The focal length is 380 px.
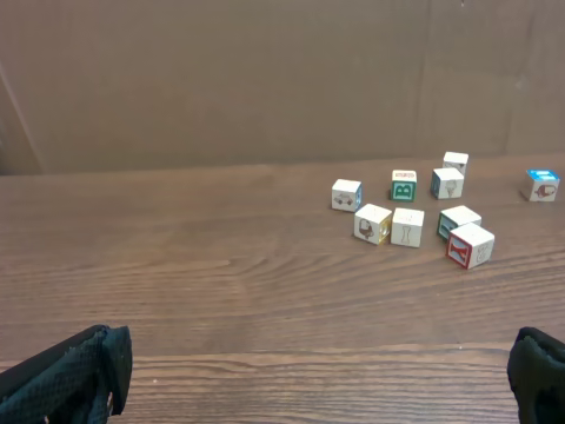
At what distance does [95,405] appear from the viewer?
0.09m

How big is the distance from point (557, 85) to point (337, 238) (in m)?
0.41

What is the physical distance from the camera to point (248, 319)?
1.079 ft

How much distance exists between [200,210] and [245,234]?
0.09 meters

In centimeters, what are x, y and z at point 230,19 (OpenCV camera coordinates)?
(-6.8, -25.3, 50.6)

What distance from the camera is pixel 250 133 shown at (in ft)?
1.93

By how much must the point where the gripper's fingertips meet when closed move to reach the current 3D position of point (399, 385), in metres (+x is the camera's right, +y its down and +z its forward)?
(0.077, 0.088, 0.167)

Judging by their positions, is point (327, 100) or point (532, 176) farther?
point (327, 100)

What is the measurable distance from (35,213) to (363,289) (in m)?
0.45

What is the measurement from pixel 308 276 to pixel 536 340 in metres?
0.29

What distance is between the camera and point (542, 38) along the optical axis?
49.4 centimetres

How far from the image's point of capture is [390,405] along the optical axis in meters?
0.25

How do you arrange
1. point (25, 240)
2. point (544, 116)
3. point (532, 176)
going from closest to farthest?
1. point (532, 176)
2. point (25, 240)
3. point (544, 116)

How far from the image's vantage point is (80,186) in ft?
1.98

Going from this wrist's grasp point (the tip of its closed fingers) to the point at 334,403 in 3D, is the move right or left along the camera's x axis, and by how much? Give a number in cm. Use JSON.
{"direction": "right", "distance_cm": 3.1}

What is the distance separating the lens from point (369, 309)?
327mm

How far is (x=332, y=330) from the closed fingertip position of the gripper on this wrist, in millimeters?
228

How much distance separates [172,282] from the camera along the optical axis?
38.3cm

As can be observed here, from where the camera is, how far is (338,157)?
601 mm

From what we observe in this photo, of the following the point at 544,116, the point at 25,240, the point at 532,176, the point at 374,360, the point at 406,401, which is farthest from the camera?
the point at 544,116

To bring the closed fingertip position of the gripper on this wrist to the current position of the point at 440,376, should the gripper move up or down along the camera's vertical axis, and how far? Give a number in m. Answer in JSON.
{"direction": "down", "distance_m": 0.083}

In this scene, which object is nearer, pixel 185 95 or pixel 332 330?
pixel 332 330

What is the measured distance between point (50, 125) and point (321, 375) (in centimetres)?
56.6

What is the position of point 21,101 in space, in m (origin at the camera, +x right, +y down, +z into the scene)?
(-0.388, -0.164, 0.589)

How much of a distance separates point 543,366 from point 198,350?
270mm

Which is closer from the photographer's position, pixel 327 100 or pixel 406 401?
pixel 406 401

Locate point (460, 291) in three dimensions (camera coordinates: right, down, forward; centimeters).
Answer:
(16.1, 7.2, 33.5)
